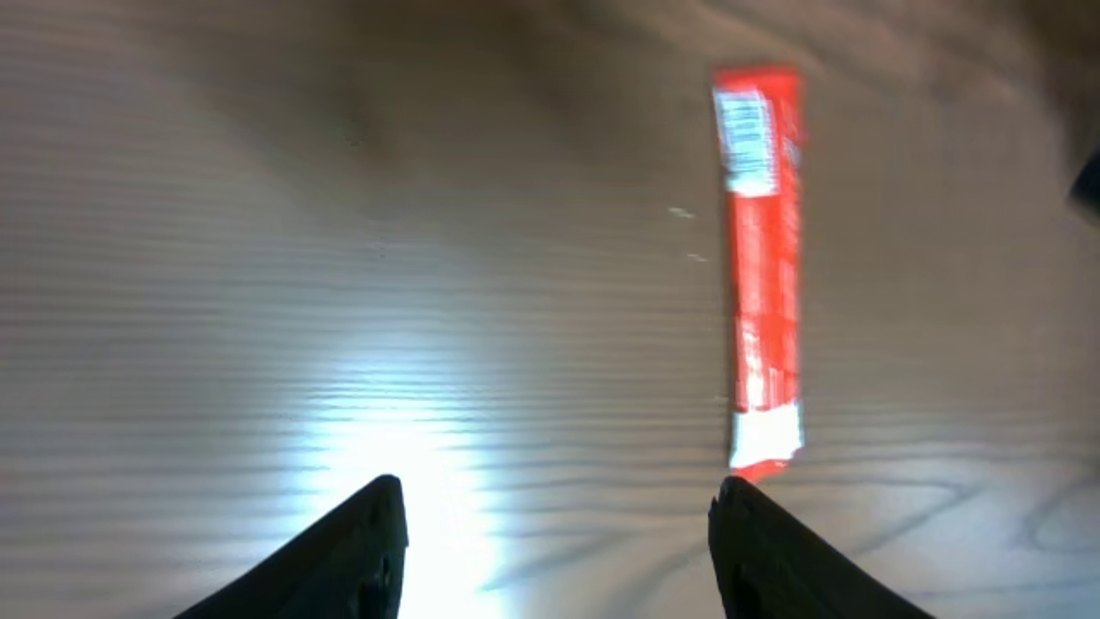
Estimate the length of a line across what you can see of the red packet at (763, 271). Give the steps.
Physical size ≈ 16.2 cm
Edge pixels: (756, 67), (770, 473)
Apparent size = √((770 - 756)² + (473 - 67)²) = 406 px
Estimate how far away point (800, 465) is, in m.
0.243
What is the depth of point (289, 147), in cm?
16.0
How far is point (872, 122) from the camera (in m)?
0.211
